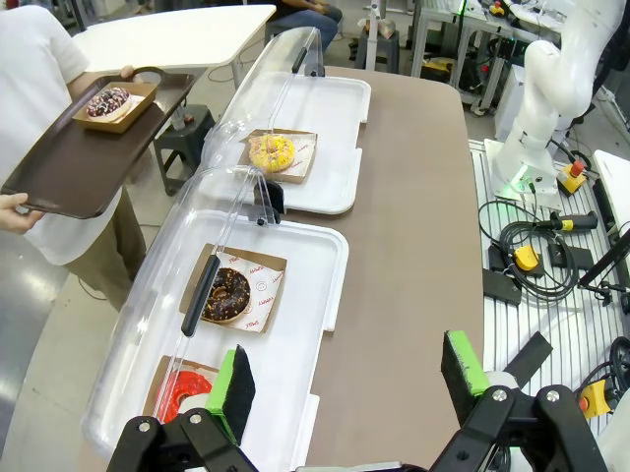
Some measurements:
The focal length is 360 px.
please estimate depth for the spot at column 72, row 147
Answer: About 54.1 centimeters.
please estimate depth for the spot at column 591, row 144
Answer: About 215.9 centimeters.
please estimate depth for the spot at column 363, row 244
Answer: About 62.7 centimeters.
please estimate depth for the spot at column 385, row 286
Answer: About 58.0 centimeters.
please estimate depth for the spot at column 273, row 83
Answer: About 62.1 centimeters.
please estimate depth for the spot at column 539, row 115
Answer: About 70.7 centimeters.
